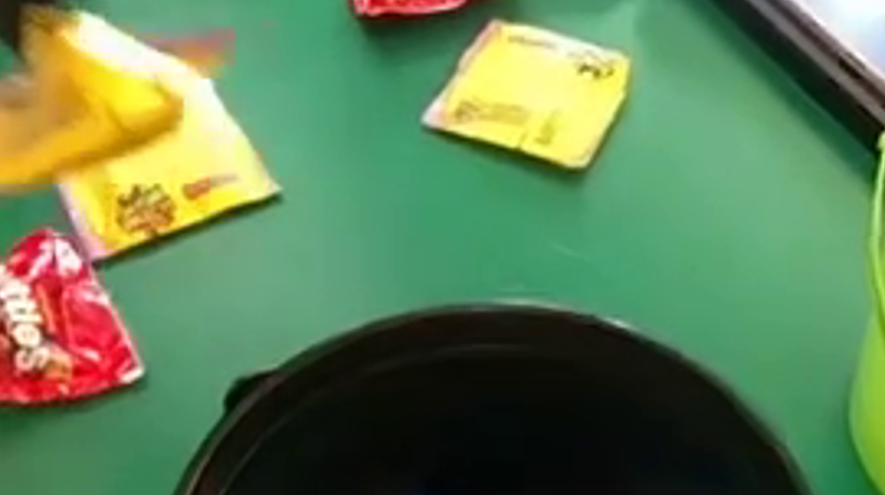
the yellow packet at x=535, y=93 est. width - 3.0 in
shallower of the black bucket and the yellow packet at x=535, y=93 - the black bucket
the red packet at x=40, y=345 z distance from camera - 14.9 in
